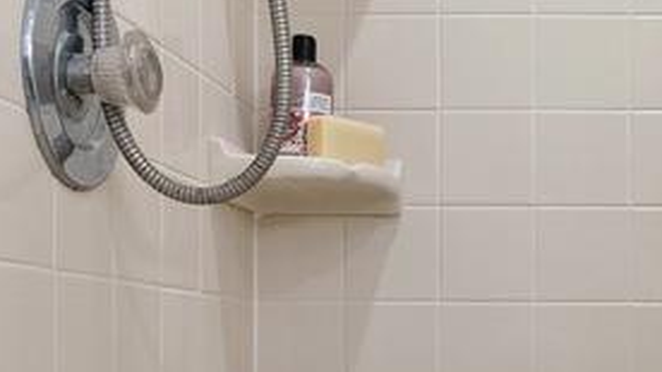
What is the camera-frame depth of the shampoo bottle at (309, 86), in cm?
127.0
